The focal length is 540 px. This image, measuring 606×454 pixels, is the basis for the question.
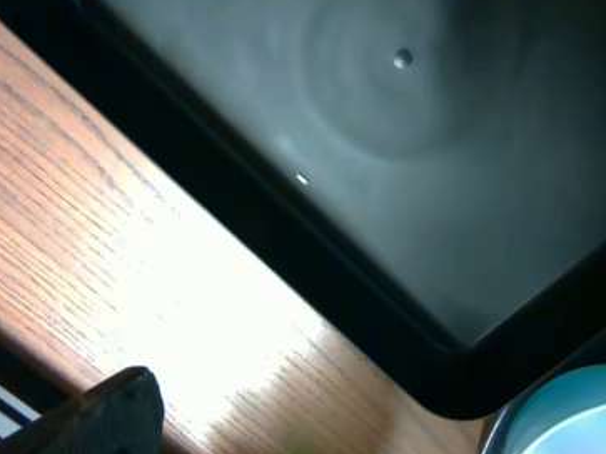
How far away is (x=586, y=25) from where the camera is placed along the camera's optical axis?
8.08 inches

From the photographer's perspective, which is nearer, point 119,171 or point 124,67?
point 124,67

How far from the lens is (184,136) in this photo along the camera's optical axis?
0.815 feet

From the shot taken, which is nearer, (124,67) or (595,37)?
(595,37)

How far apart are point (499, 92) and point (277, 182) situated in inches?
4.24

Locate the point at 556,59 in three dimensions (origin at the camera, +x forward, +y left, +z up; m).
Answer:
(0.212, -0.107, 0.071)

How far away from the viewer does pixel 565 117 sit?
219mm

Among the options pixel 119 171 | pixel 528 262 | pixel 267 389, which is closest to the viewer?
pixel 528 262

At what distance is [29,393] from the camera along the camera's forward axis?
302 millimetres

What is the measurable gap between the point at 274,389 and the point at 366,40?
0.181 meters

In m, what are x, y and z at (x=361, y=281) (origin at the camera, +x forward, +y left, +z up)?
(0.261, -0.029, -0.026)

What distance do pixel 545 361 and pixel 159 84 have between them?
209mm

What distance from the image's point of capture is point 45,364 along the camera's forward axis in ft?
1.029

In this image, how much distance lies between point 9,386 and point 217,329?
0.104 m

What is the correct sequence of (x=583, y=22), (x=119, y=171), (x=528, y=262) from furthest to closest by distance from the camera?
1. (x=119, y=171)
2. (x=528, y=262)
3. (x=583, y=22)

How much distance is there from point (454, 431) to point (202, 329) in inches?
5.56

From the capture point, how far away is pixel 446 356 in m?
0.263

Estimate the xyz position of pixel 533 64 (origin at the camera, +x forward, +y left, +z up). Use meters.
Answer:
(0.215, -0.097, 0.069)

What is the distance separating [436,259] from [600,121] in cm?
9.7

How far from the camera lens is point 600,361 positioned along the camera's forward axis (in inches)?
9.81

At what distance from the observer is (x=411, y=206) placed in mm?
246

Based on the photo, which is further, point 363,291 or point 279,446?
point 279,446

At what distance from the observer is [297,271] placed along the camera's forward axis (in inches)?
9.52
